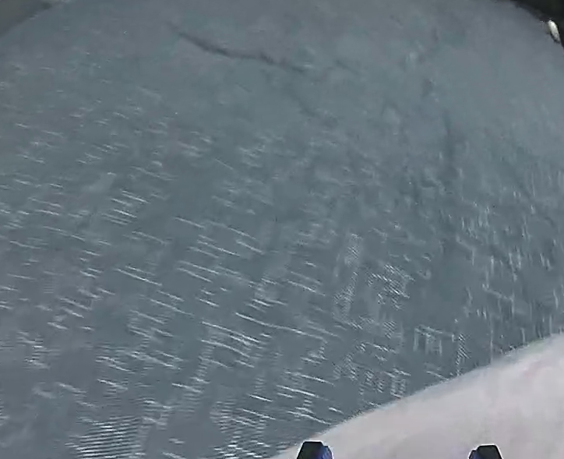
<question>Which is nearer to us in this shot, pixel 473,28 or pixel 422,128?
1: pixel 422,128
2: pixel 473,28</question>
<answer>1</answer>
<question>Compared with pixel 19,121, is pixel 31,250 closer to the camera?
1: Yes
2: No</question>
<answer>1</answer>
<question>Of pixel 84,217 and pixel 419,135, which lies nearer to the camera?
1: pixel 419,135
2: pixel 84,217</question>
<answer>2</answer>
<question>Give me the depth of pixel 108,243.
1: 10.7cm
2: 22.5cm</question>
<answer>2</answer>
